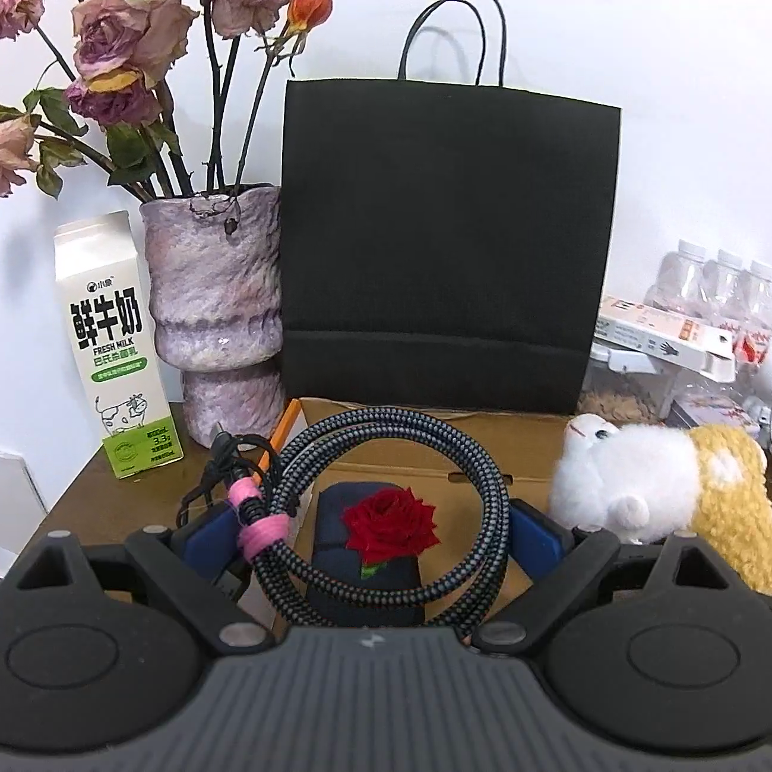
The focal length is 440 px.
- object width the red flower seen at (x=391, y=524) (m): 0.052
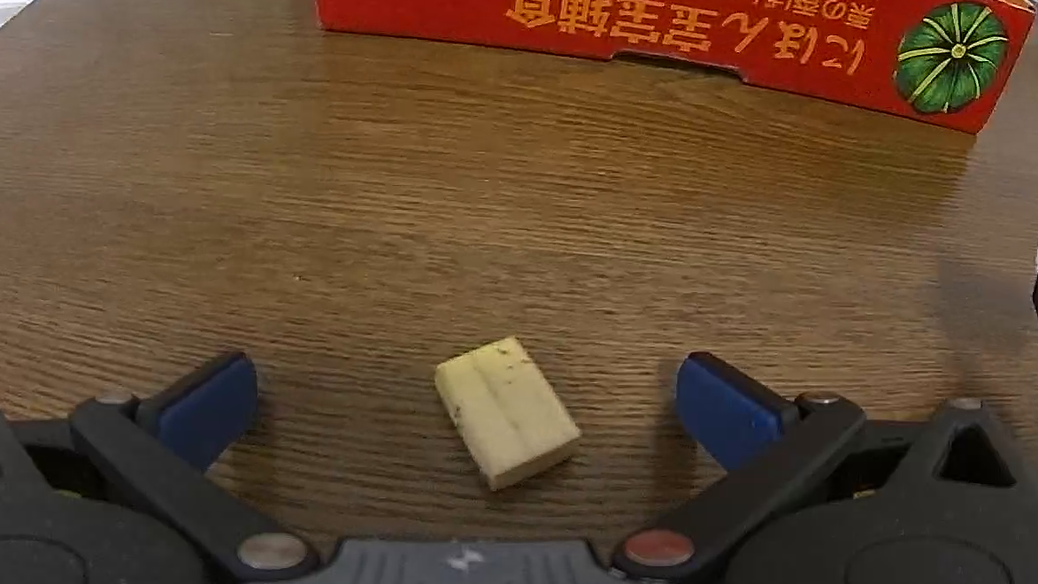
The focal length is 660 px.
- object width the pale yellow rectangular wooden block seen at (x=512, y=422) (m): 0.022
